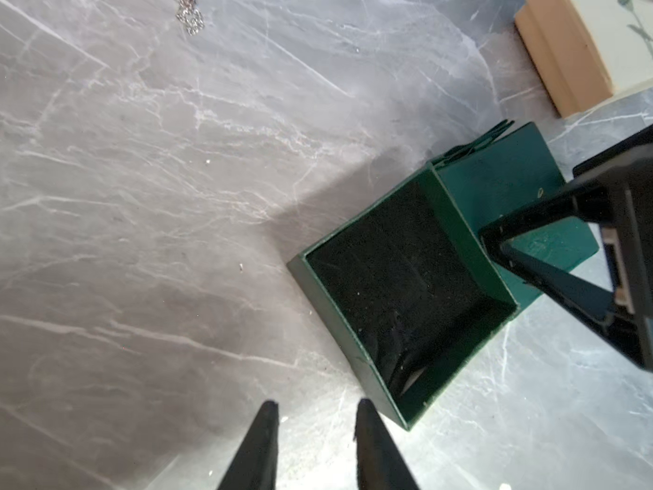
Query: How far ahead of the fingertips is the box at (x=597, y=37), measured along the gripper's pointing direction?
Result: around 0.173 m
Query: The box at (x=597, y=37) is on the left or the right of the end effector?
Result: right
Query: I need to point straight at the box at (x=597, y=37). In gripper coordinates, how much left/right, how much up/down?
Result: right: 0.179 m; up: 0.103 m
